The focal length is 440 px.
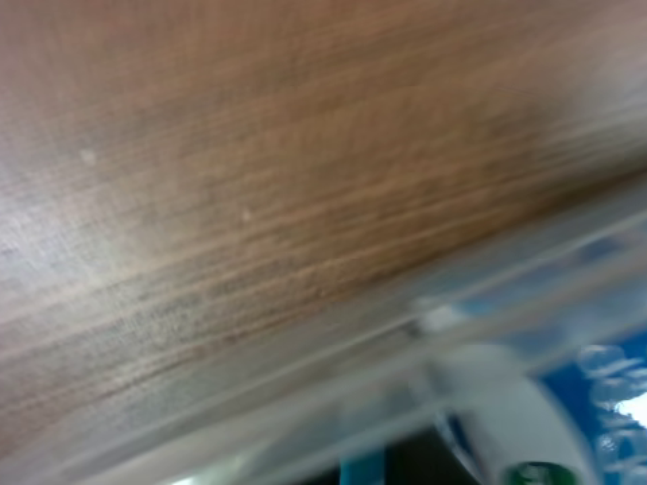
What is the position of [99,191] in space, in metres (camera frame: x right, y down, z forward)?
(-0.068, -0.015, 0.140)

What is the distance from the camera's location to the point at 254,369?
0.463 ft

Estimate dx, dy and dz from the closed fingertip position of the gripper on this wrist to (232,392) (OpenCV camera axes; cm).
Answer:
(-3.7, 1.4, 4.7)

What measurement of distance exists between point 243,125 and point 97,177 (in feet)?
0.15

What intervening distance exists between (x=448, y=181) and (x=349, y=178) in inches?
1.24

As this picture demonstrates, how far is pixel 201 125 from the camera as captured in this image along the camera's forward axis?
0.14 meters

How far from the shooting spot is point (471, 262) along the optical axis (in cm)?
13.8

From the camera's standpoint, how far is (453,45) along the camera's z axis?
135 millimetres

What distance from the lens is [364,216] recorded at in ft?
0.45

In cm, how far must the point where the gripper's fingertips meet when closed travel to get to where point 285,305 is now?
5.2

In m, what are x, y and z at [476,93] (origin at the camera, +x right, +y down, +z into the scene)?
(0.049, -0.048, 0.136)

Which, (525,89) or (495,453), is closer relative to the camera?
(495,453)

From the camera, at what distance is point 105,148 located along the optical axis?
140mm

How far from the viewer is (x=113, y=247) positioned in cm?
14.1

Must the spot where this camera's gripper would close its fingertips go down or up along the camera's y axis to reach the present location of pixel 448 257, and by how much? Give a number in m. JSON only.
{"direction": "up", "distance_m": 0.029}

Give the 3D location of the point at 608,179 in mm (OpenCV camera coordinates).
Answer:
(94, -21, 135)

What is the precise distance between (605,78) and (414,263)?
8.8cm

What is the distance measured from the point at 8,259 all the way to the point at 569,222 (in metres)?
0.18

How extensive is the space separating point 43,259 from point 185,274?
43 millimetres

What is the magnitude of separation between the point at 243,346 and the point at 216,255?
3.0 cm

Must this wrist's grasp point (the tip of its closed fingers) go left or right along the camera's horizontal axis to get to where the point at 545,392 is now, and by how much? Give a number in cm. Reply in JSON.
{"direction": "right", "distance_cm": 4.4}

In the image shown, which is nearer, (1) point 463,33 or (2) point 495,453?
(2) point 495,453

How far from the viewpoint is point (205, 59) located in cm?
13.8

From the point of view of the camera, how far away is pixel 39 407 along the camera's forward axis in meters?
0.14
